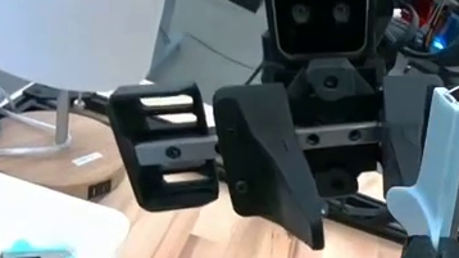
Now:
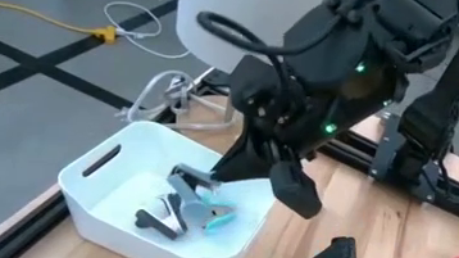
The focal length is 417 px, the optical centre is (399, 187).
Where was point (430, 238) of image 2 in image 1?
[325, 256]
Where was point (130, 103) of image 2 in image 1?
out of view
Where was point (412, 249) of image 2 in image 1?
out of view
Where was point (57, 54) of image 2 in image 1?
out of view
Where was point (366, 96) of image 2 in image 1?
moved
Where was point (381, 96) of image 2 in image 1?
moved
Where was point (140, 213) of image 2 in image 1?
out of view
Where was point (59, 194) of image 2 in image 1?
out of view
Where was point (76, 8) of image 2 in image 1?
out of view
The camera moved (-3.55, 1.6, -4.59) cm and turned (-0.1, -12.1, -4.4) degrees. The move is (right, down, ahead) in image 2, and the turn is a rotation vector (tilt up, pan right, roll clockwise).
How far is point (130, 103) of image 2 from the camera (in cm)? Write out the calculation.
Same point in image 1: out of view, so can't triangulate
Depth ≈ 176.1 cm
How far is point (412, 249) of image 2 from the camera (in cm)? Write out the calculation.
Same point in image 1: out of view, so can't triangulate
Depth ≈ 66.0 cm
